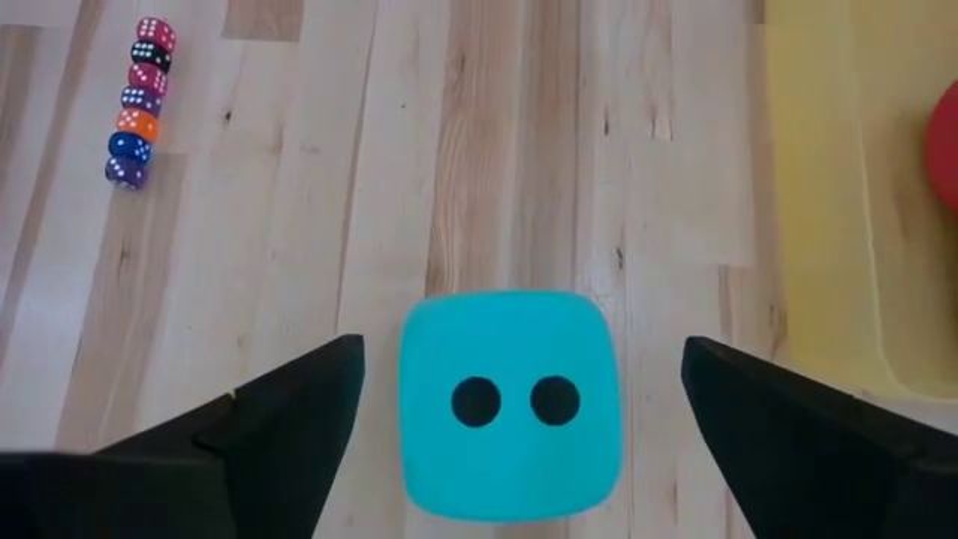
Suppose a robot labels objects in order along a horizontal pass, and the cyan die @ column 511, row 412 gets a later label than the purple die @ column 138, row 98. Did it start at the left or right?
left
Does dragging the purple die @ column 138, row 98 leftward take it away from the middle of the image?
yes
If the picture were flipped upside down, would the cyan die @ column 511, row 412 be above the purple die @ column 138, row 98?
yes
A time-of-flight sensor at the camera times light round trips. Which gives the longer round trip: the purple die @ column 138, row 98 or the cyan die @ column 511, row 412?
the purple die
